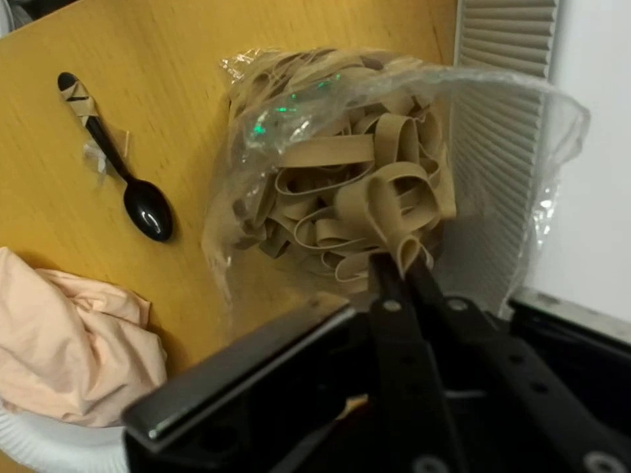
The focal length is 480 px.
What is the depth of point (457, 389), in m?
0.09
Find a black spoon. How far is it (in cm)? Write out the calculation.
Location: (146, 204)
Edges: (66, 72), (166, 239)
Size in pixels = √((166 - 66)² + (239 - 72)²) = 195 px
Real size ≈ 15.5 cm
Depth = focal length · real size / size in pixels = 480 · 15.5 / 195 = 38.2 cm
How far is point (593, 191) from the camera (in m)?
0.25
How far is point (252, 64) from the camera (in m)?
0.36
